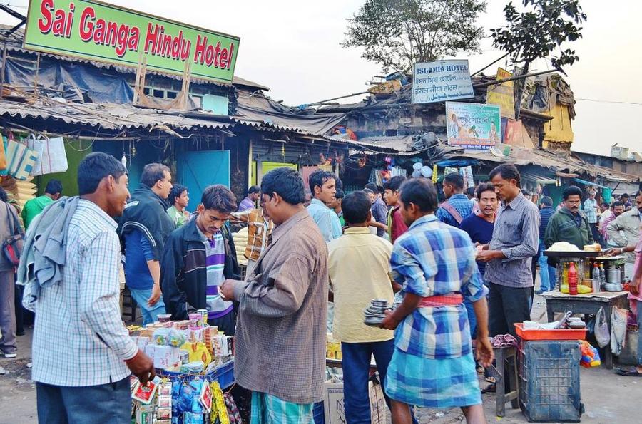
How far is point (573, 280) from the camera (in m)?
6.85
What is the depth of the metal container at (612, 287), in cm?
706.6
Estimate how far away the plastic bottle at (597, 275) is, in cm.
695.3
